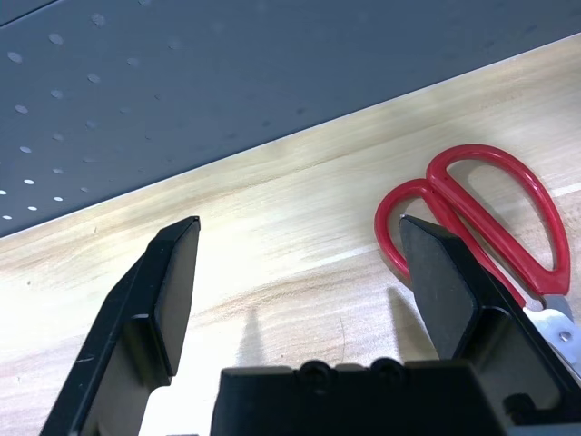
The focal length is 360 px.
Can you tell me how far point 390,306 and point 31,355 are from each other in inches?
9.53

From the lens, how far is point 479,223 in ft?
0.56

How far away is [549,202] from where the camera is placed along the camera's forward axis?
0.555 ft

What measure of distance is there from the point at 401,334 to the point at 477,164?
0.10m

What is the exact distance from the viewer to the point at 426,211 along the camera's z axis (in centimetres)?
19.2

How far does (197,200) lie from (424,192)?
0.498ft

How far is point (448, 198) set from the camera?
7.22 inches

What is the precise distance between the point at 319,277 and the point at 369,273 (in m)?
0.03

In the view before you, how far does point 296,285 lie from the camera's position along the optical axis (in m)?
0.20

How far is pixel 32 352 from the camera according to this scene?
244 mm

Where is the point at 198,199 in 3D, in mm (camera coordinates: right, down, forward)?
(-65, -15, 255)

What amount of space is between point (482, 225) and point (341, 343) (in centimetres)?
8.9

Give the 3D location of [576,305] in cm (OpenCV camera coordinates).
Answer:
(12.8, 3.8, 15.9)

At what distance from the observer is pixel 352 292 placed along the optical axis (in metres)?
0.18

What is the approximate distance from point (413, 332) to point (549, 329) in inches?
2.13

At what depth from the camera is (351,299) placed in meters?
0.18

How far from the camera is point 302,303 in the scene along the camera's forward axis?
191mm

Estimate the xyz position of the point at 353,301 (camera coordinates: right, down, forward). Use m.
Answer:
(0.032, 0.041, 0.183)
